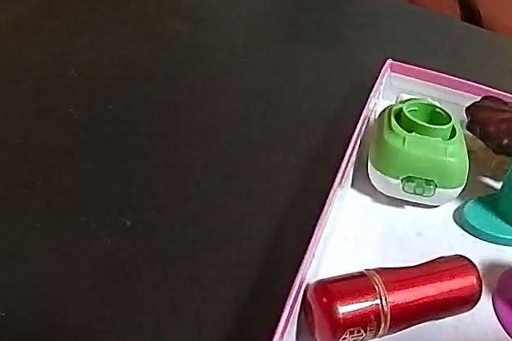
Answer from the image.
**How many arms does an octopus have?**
Eight arms

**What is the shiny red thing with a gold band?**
It is a glossy red cylinder that looks like a lipstick tube.

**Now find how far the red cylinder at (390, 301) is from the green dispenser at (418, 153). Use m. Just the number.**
0.088

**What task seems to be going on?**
Sorting small items in a tray

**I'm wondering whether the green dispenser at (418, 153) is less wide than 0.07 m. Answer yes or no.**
yes

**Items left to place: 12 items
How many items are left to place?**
12 items

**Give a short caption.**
Colorful small items in a pink-edged tray

